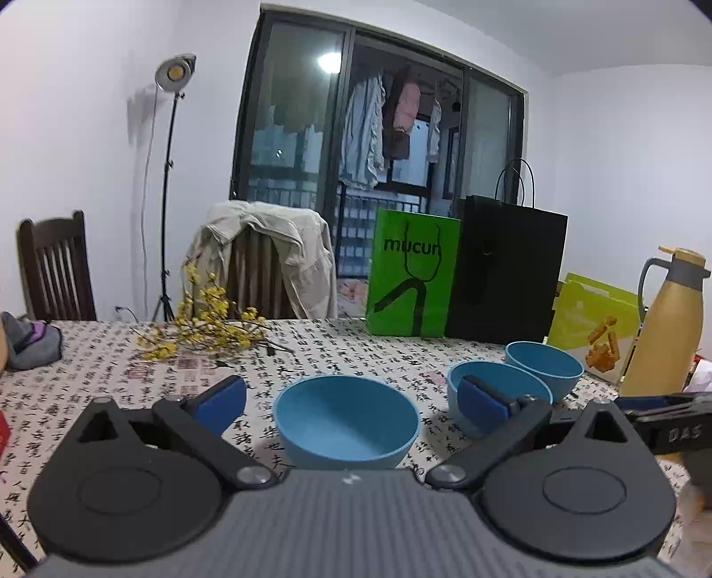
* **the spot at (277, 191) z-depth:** 2.08 m.
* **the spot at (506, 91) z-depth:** 2.39 m.
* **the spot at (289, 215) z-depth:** 1.31 m.
